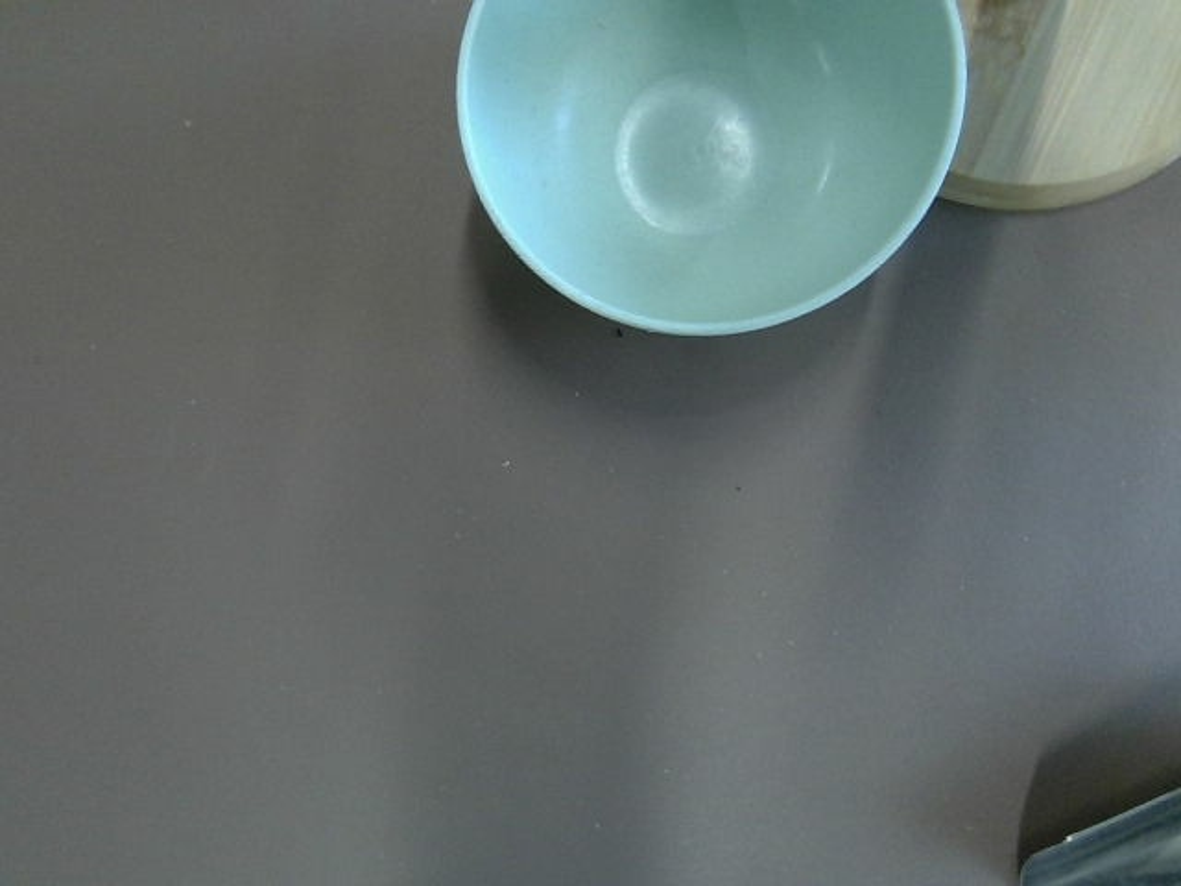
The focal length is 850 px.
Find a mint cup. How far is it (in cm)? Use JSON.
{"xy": [703, 167], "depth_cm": 27.8}
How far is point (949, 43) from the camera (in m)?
0.22
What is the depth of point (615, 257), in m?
0.27
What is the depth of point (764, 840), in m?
0.28
